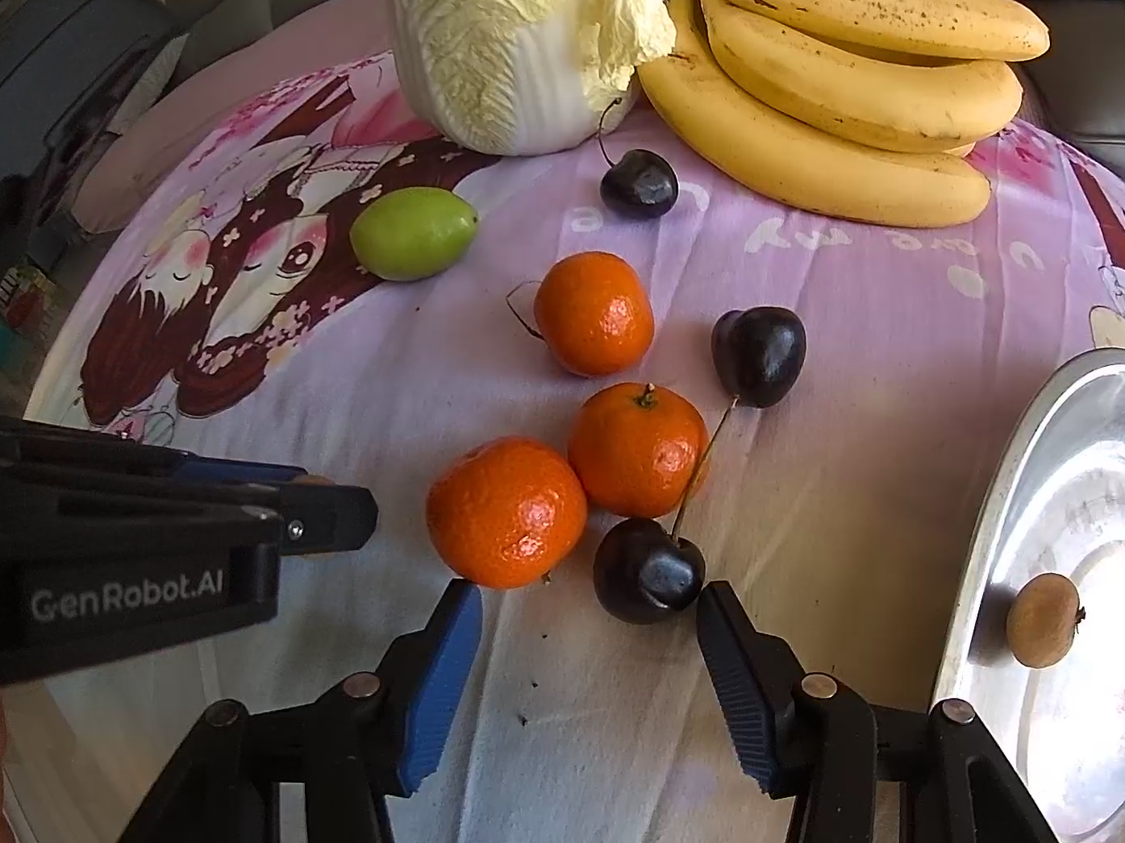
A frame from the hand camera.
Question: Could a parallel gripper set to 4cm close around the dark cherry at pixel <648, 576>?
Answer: Yes.

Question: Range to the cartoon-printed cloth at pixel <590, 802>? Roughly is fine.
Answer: 10cm.

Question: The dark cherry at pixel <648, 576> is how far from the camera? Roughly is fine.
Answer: 11cm.

